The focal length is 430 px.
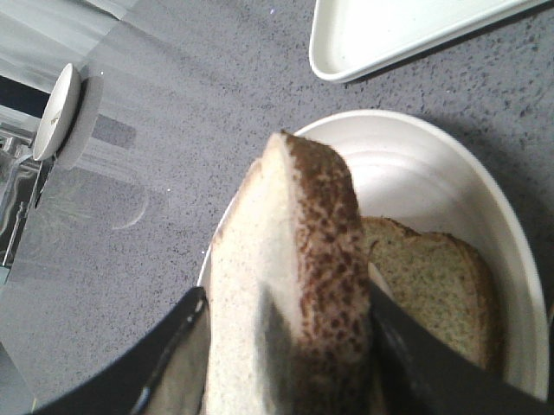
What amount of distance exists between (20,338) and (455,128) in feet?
2.46

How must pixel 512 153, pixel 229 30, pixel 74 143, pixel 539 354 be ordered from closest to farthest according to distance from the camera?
pixel 539 354, pixel 512 153, pixel 229 30, pixel 74 143

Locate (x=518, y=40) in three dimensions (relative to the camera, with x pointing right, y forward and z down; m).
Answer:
(0.105, 0.186, -0.068)

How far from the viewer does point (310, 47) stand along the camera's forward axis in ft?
0.91

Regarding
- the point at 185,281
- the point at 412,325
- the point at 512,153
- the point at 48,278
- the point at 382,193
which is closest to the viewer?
the point at 412,325

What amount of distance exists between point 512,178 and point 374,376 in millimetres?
122

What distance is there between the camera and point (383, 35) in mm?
247

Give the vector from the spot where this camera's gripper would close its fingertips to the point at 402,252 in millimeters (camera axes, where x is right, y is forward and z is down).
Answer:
(48, 53, -10)

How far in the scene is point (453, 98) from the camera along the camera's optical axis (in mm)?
202

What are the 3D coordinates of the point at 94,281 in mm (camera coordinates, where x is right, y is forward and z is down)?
(-210, 503, 98)

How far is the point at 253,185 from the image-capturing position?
4.85 inches

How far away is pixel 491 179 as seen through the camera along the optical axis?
0.14 meters

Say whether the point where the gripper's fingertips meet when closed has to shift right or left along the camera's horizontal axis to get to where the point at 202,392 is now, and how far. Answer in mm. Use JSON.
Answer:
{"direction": "left", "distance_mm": 18}

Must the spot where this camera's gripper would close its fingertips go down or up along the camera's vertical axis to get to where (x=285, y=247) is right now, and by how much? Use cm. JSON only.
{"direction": "up", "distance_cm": 2.1}

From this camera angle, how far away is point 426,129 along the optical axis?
171 mm

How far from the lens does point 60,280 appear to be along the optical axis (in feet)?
2.02

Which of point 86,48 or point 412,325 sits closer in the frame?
point 412,325

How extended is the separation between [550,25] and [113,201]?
1.590ft

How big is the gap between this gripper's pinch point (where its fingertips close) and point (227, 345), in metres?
0.03

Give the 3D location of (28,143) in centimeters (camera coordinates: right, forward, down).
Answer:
(-74.5, 130.2, -16.5)

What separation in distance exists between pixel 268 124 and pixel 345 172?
0.757ft

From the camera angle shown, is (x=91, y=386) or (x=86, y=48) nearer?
(x=91, y=386)

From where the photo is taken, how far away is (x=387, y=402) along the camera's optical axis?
77mm

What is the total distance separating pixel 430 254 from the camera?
0.528 feet

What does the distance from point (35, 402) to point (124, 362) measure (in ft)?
1.90

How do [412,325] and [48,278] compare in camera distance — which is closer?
[412,325]
